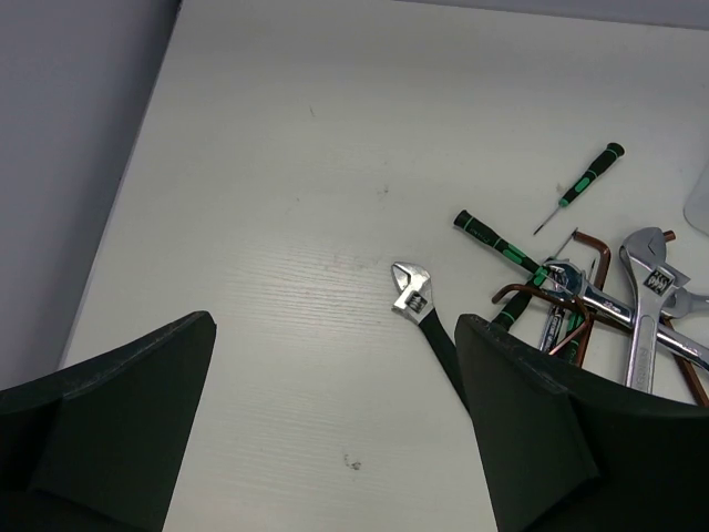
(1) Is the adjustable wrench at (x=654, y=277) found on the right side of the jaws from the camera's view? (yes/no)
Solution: Yes.
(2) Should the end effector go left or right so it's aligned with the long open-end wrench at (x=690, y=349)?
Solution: Right.
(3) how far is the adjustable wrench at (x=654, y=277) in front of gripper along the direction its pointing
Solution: 6.8 in.
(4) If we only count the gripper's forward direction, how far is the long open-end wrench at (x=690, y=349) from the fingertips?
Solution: 4.6 in.
